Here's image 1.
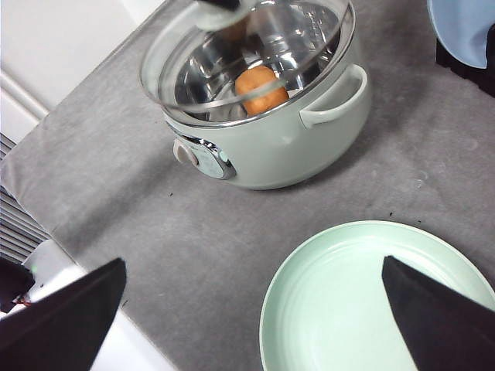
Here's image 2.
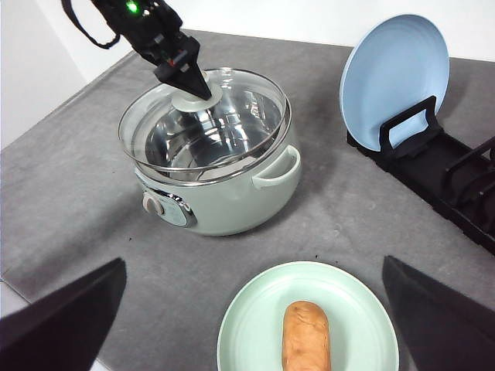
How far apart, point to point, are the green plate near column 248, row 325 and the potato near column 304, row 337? approx 9.1cm
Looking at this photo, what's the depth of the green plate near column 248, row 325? 43.2cm, roughly.
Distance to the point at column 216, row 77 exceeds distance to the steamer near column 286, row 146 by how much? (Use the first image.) Roughly 13.8cm farther from the camera.
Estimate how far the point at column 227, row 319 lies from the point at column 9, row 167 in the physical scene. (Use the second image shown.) Roughly 63.7cm in a straight line.
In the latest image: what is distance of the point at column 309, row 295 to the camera The depth is 44.3cm.
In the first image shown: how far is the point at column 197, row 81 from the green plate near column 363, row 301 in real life About 34.2cm.
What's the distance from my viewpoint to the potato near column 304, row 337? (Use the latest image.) Around 36.6cm.
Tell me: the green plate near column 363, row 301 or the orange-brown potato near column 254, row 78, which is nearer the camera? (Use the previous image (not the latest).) The green plate is the nearer one.
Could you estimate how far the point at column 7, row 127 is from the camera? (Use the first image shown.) 130.4cm or so.
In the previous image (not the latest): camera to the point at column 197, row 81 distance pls Close to 47.7cm.
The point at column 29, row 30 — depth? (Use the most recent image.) 134.7cm from the camera.
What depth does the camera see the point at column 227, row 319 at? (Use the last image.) Somewhere near 42.7cm.
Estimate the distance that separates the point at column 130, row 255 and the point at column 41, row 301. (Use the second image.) About 49.6cm apart.
